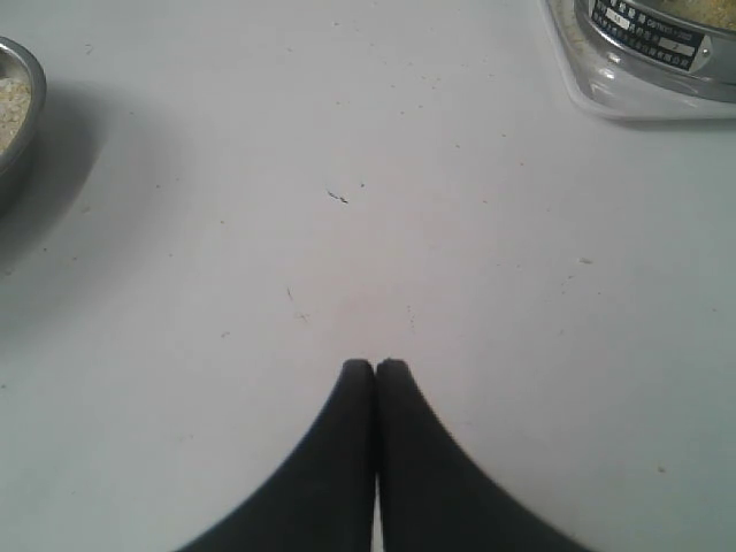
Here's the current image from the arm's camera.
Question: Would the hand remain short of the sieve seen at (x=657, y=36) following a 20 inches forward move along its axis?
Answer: Nope.

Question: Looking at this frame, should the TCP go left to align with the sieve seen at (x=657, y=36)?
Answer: Nope.

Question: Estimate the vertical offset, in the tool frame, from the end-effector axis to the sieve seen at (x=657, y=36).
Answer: Up: 2.8 inches.

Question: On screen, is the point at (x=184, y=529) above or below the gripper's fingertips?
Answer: Below.

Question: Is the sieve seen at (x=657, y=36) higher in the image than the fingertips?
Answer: Yep.

